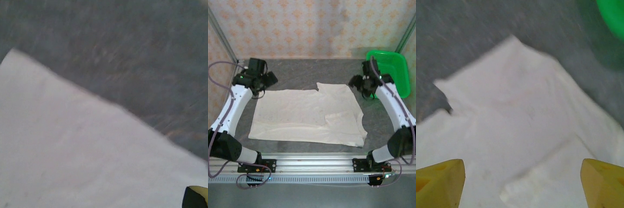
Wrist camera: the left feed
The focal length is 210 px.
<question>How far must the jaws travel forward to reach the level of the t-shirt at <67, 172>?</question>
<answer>6.9 inches</answer>
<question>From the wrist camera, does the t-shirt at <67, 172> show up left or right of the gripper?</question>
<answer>left</answer>
